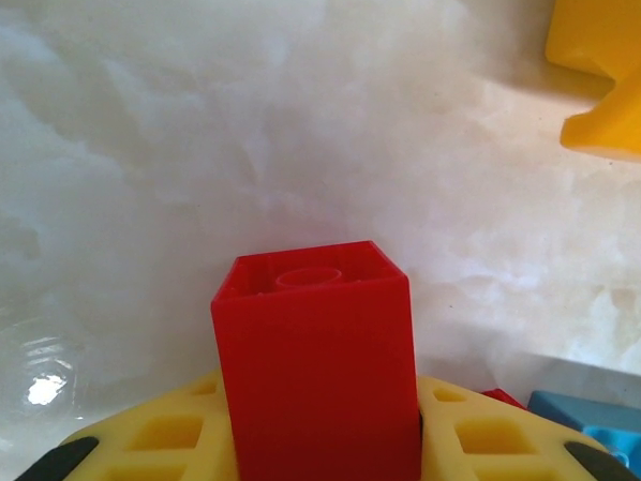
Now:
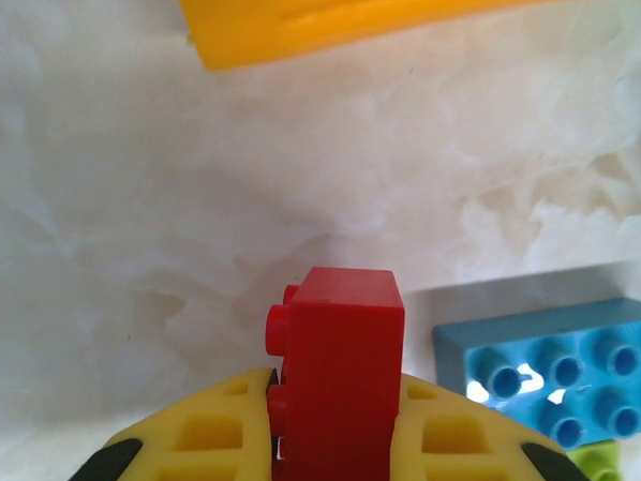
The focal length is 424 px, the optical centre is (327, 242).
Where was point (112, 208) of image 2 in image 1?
[326, 177]
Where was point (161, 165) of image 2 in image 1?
[387, 155]
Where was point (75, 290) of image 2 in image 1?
[255, 243]
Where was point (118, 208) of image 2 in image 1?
[332, 179]
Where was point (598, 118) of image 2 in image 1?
out of view
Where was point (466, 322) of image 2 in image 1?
[560, 395]
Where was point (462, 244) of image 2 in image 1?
[584, 326]
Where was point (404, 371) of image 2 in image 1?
hidden
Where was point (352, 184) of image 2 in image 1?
[528, 241]
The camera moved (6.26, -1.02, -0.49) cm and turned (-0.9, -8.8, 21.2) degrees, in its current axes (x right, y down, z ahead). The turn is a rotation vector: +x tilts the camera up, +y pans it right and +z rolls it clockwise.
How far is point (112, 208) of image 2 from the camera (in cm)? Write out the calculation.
Same point in image 1: (326, 177)
Lens distortion: small
Without the rotation = (326, 177) rotated by (0.9, 8.8, -21.2) degrees = (365, 163)
Disparity in x = 365 - 112 = 253 px
Pixels from centre = 365 - 327 = 38 px
Depth = (focal length × move right - pixels from centre × move ahead) / disparity = (424 × 6.26 - 38 × (-0.49)) / 253 = (2654.24 - (-18.62)) / 253 = 2672.86 / 253 = 10.6 cm
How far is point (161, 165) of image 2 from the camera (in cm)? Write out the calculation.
Same point in image 1: (387, 155)
Lens distortion: small
Without the rotation = (387, 155) rotated by (0.9, 8.8, -21.2) degrees = (416, 117)
Disparity in x = 416 - 161 = 255 px
Pixels from centre = 416 - 327 = 89 px
Depth = (focal length × move right - pixels from centre × move ahead) / disparity = (424 × 6.26 - 89 × (-0.49)) / 255 = (2654.24 - (-43.61)) / 255 = 2697.85 / 255 = 10.6 cm
